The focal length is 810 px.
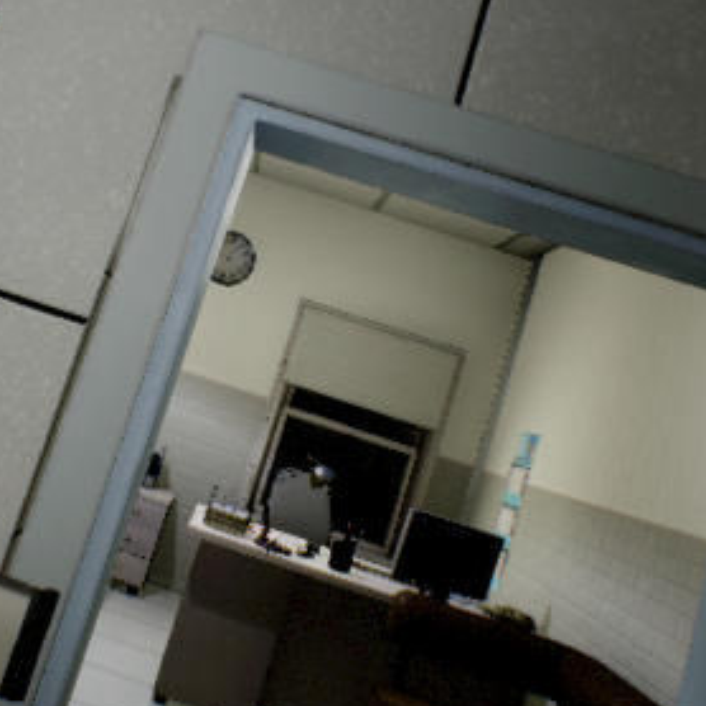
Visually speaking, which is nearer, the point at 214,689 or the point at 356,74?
the point at 356,74

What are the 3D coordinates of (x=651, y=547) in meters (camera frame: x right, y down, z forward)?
(1.22, 0.80, 3.80)

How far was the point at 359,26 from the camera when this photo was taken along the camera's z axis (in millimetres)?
1526

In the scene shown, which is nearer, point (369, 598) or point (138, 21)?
point (138, 21)

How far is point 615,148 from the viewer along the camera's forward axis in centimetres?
158

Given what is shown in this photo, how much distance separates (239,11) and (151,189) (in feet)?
1.30

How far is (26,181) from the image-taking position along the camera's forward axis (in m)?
1.42

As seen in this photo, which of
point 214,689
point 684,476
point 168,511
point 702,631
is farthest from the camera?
point 168,511

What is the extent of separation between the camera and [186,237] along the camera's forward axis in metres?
1.43

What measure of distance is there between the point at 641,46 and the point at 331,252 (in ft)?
16.5

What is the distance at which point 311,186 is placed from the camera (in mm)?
6369

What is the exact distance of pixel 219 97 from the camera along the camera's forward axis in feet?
4.76

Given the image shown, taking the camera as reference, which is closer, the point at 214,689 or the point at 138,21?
the point at 138,21

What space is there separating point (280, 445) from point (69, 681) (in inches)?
201

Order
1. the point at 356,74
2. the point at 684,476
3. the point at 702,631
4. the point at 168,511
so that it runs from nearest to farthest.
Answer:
1. the point at 356,74
2. the point at 702,631
3. the point at 684,476
4. the point at 168,511

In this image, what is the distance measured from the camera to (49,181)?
143 cm

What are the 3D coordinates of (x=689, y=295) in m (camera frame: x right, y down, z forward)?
(1.53, -0.30, 4.11)

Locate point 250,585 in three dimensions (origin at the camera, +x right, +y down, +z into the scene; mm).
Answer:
(-547, 1145, 4167)

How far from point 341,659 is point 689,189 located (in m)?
3.31

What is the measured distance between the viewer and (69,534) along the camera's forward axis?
1377 millimetres

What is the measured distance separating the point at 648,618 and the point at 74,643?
2860 mm

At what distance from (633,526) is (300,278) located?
3.32 meters

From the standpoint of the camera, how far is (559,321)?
569 centimetres
